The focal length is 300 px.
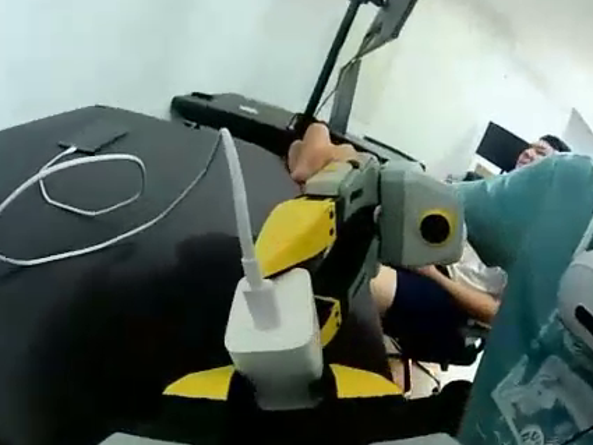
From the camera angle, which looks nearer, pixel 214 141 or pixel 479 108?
pixel 214 141

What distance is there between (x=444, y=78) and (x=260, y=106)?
161.3 centimetres

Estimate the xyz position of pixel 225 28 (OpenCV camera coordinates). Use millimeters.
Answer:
(-356, -1029, 1283)

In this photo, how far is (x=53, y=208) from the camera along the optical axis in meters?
0.239

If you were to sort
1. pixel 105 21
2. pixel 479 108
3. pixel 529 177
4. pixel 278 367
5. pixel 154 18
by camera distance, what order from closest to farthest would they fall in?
1. pixel 278 367
2. pixel 529 177
3. pixel 105 21
4. pixel 154 18
5. pixel 479 108

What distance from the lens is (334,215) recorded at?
152 mm

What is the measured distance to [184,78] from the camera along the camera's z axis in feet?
3.728

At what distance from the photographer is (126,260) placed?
230 millimetres

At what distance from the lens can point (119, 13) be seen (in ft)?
1.699

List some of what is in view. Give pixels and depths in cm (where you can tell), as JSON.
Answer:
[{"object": "stand", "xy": [385, 20]}, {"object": "black table", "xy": [105, 306], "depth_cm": 17.8}, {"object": "teal shirt", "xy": [554, 361]}, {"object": "thin charging cable", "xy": [57, 202]}, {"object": "dark flat phone", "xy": [92, 133], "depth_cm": 43.7}, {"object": "white charger", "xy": [274, 345], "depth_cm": 9.3}]

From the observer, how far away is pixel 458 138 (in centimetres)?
233.1

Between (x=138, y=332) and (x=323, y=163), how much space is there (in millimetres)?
178

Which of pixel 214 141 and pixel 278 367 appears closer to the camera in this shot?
pixel 278 367

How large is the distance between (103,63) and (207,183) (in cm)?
53.6

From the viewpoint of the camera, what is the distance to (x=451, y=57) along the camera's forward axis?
1.992 meters

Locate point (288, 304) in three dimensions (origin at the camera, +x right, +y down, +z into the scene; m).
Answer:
(-0.003, 0.031, 0.108)

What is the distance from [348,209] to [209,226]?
0.697 feet

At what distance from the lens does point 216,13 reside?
1.093 meters
